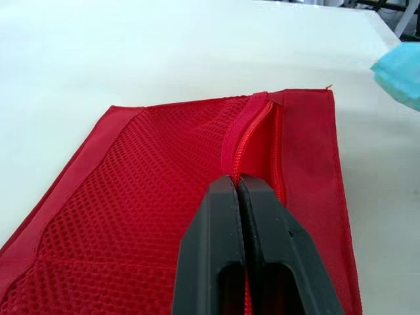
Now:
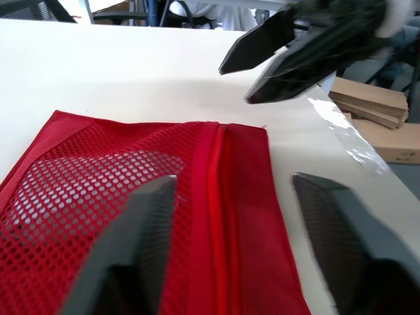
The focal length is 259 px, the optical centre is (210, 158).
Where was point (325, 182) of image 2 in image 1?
on the gripper
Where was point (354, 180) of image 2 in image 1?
out of view
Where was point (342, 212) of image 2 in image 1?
on the gripper
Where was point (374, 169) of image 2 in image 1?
out of view
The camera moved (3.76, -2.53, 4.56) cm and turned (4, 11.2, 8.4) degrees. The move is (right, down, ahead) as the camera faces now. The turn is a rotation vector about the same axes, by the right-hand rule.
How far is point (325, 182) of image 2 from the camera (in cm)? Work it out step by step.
Same point in image 1: it moves with the camera, so can't triangulate
Depth ≈ 8.7 cm
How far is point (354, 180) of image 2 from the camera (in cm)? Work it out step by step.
Same point in image 1: out of view, so can't triangulate
Depth ≈ 20.7 cm
